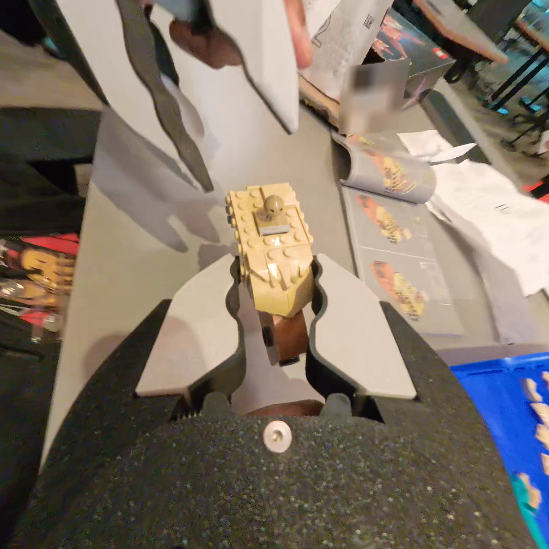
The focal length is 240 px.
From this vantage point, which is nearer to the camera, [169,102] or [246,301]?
[169,102]

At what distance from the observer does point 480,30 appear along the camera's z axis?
81.15 inches

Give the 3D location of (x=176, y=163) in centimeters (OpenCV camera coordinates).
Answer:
(-4.7, -5.3, 11.4)

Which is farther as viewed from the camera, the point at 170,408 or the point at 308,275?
the point at 308,275

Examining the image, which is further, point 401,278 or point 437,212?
point 437,212

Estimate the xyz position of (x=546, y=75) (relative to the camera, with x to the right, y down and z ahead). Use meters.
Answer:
(4.526, -3.303, 3.865)

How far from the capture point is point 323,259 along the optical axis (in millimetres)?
119

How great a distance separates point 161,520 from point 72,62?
16.7 centimetres

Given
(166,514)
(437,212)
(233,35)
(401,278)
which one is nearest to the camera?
(166,514)

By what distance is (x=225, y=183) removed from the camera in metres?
0.250

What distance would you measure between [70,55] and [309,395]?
238mm

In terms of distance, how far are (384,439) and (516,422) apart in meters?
0.299

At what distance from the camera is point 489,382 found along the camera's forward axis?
0.239m

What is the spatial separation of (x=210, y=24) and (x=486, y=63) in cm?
646.2

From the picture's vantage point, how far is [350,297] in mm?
95

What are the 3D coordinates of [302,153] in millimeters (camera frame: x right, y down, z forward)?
(38, -161, 312)

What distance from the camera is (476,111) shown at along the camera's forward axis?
3.269 meters

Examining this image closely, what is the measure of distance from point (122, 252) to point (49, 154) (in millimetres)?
245

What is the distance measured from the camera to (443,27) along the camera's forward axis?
1.634 m

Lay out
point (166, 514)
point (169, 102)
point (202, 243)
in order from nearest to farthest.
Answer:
point (166, 514) → point (169, 102) → point (202, 243)

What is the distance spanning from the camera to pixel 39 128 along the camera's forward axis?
0.311m

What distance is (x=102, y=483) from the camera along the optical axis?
0.142 feet

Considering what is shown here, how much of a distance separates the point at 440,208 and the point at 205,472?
1.406 ft
